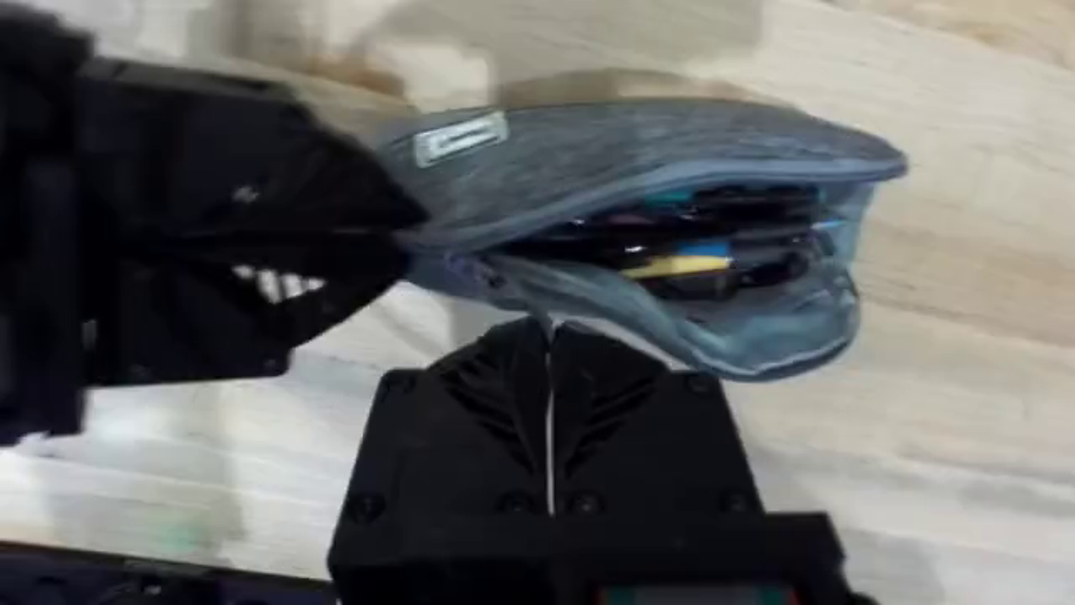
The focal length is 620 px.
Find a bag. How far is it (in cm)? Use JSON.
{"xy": [521, 170], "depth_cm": 22.8}
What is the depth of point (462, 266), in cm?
22.7
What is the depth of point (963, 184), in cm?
31.9
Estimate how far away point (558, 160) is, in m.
0.23
